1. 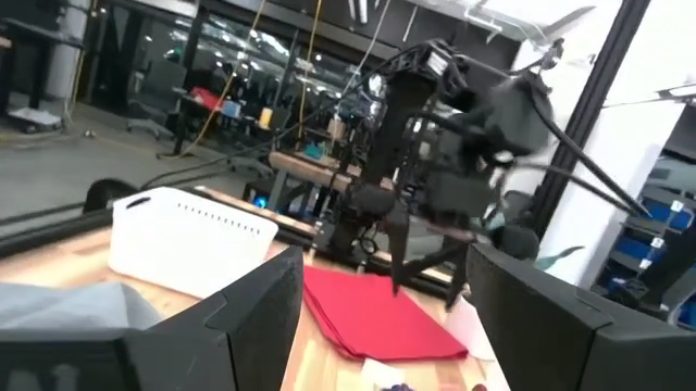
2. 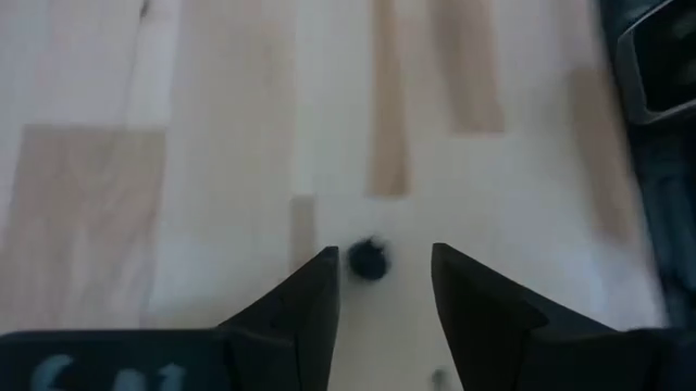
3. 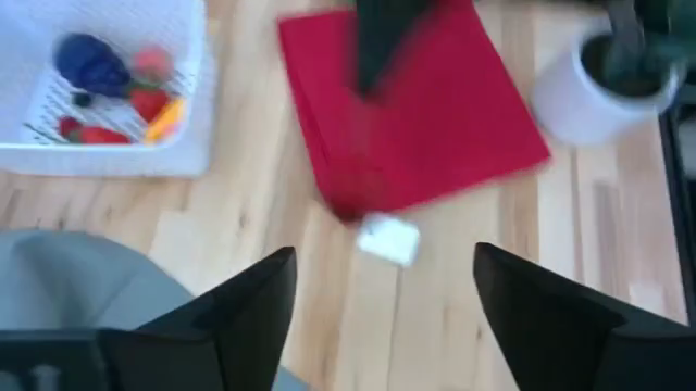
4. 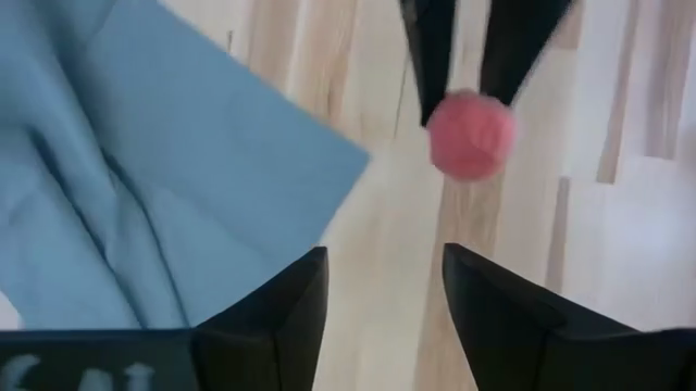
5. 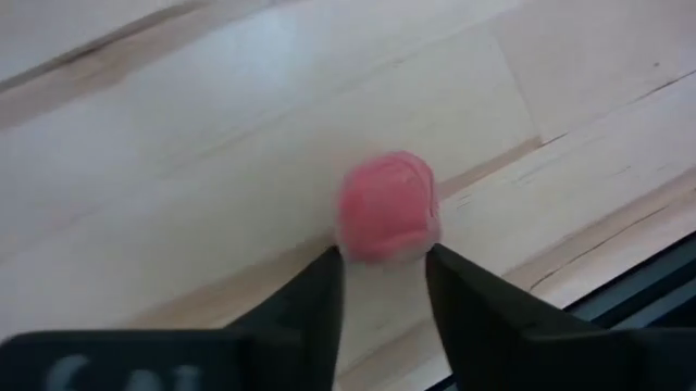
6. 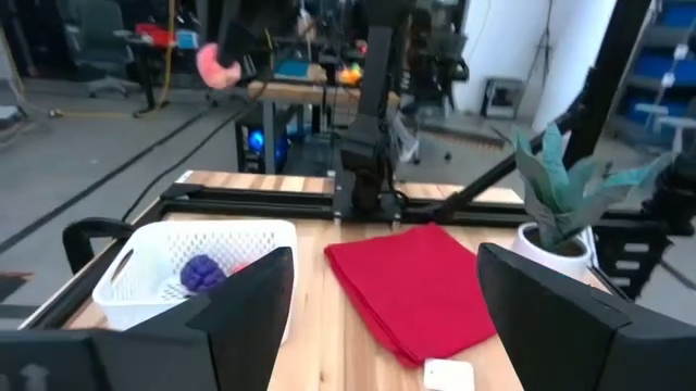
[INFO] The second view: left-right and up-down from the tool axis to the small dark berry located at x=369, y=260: 0.4cm to the left, 0.8cm down
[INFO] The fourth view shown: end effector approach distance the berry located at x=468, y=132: 0.9cm
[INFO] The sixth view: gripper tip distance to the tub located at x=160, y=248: 43.4cm
